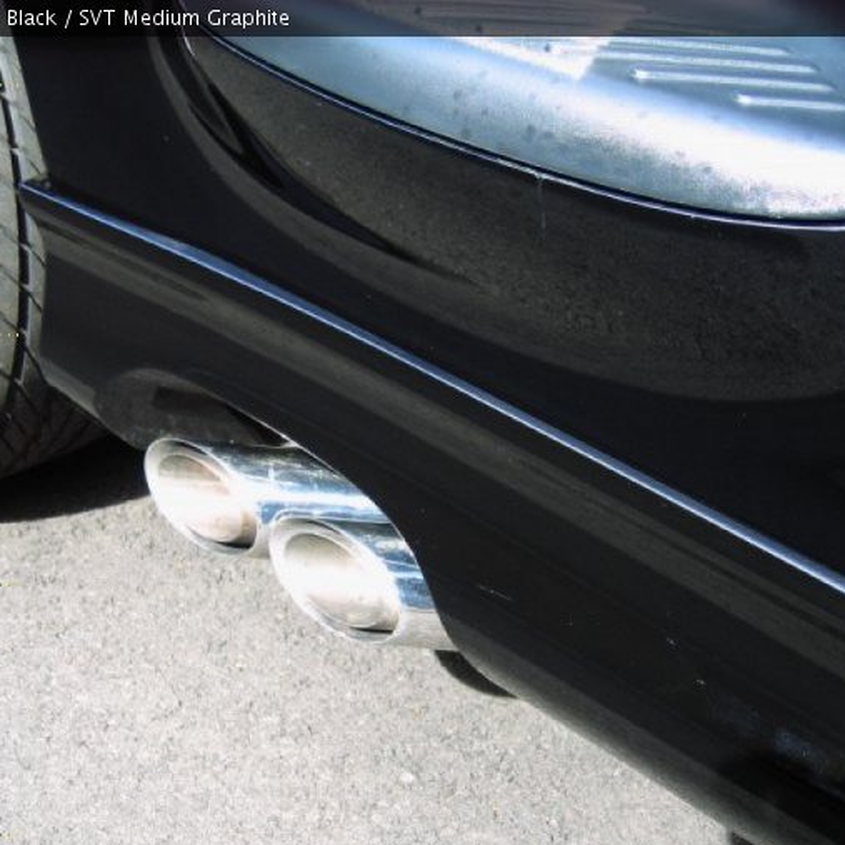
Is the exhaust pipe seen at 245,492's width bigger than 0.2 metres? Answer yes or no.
No

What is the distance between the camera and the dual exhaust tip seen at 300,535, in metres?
1.678 metres

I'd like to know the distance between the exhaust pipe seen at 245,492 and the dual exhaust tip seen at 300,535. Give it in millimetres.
58 millimetres

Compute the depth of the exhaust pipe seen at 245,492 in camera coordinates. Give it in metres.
1.701 metres

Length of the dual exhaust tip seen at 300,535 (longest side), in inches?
10.6 inches

